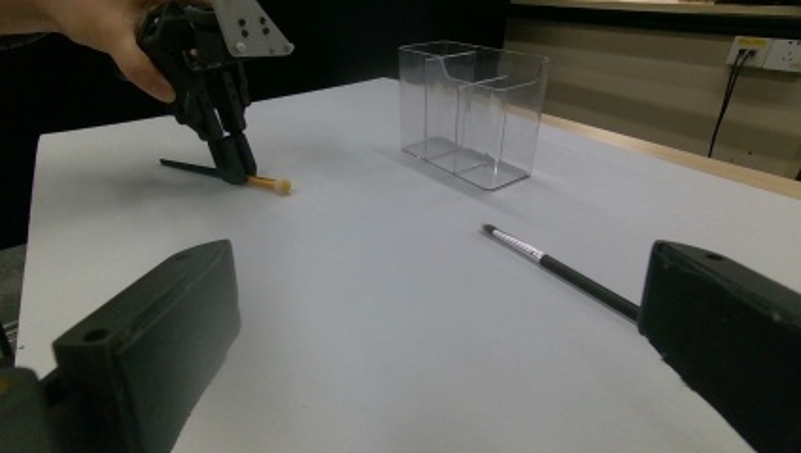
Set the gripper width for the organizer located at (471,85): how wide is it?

12.9 cm

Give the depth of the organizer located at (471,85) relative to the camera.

It's about 31.6 cm away.

